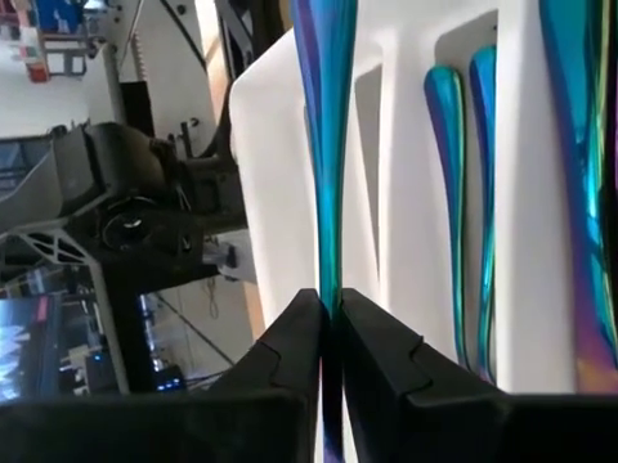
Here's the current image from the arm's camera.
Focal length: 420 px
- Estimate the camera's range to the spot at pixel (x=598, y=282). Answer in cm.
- 13.6 cm
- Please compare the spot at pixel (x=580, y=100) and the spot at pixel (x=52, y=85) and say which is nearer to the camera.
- the spot at pixel (x=580, y=100)
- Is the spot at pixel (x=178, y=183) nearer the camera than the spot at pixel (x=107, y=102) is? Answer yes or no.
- yes
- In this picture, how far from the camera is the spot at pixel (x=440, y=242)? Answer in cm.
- 19.6 cm
